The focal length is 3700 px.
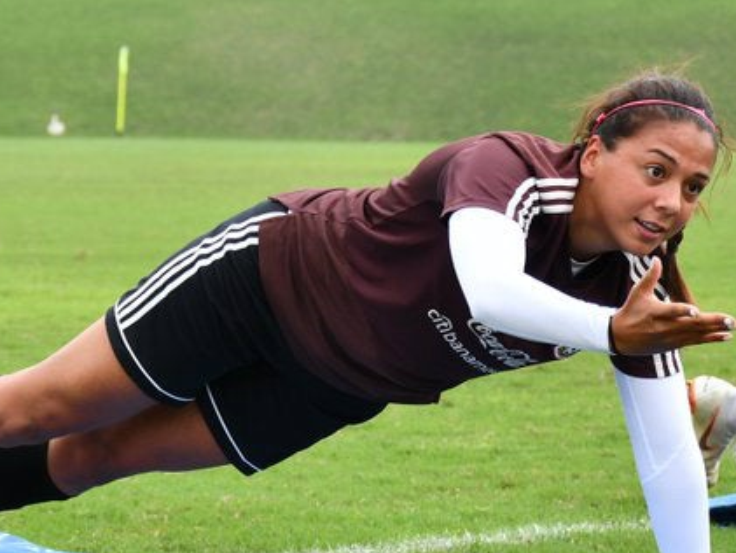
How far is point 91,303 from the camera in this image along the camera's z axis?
26.0 meters

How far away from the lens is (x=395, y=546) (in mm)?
12510

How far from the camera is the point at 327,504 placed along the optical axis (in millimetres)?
13998

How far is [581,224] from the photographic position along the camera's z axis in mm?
8906

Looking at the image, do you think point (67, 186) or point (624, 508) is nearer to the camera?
point (624, 508)

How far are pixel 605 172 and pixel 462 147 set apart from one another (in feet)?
1.30

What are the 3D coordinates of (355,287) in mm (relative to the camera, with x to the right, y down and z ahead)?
(-30, 28, 9166)

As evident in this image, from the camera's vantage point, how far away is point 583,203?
8852mm

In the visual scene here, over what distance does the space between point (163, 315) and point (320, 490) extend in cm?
509

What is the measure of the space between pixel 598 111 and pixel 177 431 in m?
1.72

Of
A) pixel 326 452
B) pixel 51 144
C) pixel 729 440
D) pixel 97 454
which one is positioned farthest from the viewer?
pixel 51 144

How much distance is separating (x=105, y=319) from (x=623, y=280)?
1413 millimetres

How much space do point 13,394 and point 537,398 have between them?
32.0 feet

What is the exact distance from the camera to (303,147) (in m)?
72.0

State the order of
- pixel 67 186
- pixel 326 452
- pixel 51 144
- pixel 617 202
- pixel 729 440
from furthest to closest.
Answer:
1. pixel 51 144
2. pixel 67 186
3. pixel 326 452
4. pixel 729 440
5. pixel 617 202

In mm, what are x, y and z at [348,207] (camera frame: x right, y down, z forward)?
(-49, -176, 9450)

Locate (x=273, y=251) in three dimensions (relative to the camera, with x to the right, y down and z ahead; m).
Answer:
(-0.24, -0.06, 9.47)

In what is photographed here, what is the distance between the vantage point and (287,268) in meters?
9.40

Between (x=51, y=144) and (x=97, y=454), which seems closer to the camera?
(x=97, y=454)

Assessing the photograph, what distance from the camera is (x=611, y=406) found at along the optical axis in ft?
61.7

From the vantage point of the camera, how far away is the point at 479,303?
8.32 meters

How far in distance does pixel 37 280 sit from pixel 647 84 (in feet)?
65.7

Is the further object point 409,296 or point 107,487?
point 107,487
